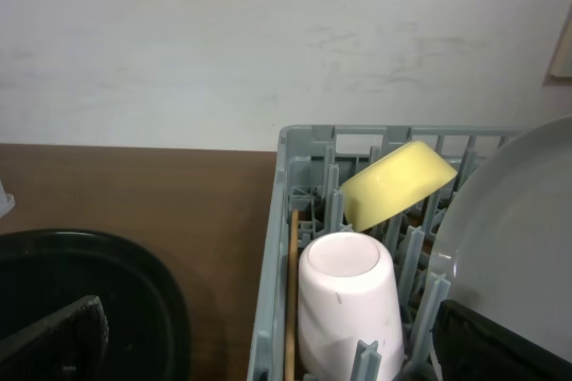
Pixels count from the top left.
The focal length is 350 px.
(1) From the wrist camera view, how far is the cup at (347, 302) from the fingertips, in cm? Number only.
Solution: 11.9
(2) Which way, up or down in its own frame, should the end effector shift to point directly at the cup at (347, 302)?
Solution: down
